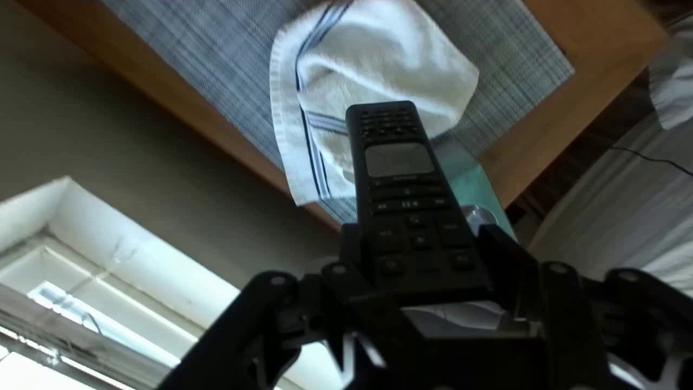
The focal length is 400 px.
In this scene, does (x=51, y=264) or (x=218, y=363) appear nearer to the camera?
(x=218, y=363)

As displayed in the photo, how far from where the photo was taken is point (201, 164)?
532 millimetres

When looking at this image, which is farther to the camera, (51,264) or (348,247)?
(51,264)

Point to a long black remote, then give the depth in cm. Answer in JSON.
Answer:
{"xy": [400, 157], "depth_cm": 20.2}

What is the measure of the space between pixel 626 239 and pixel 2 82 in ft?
2.932

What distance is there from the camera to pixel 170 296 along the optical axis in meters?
0.460

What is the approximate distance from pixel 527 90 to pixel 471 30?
0.096 metres

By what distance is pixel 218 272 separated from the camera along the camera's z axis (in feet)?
1.495

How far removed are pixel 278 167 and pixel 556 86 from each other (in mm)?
348

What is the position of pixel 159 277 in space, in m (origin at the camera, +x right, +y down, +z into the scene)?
(-0.215, 0.090, 0.451)

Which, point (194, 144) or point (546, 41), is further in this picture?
point (194, 144)

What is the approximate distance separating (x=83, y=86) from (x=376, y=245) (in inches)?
21.90

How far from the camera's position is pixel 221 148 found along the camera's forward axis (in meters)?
0.519

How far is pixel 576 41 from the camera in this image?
17.49 inches

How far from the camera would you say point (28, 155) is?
405mm

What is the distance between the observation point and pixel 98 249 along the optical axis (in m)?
0.441

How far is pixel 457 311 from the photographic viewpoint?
135 millimetres

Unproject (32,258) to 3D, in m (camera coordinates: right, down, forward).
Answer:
(-0.330, 0.063, 0.414)
